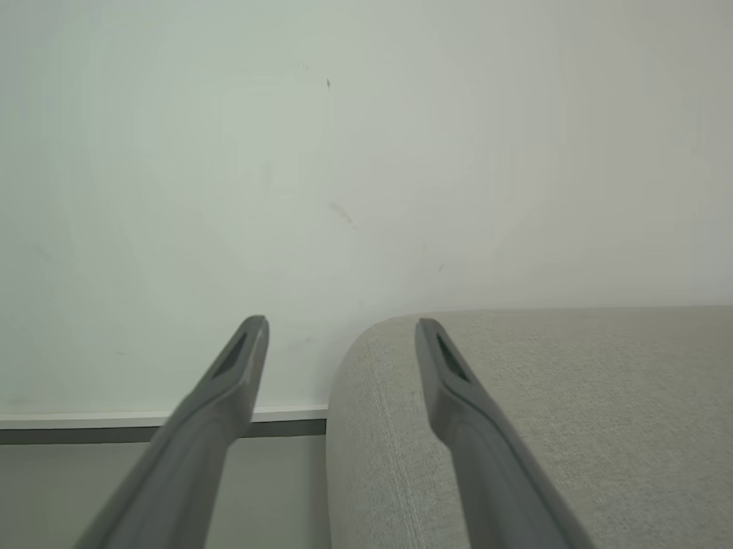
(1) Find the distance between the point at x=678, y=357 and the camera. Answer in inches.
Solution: Around 14.1 in.
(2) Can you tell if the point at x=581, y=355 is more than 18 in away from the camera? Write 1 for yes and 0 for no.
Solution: 0
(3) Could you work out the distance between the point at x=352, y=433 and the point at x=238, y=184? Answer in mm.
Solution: Around 358 mm.
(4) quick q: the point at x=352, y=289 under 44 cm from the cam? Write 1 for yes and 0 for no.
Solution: 0
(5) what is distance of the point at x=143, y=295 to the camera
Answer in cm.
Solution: Around 54.3 cm.
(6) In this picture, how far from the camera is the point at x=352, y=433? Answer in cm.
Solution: Around 34.9 cm.
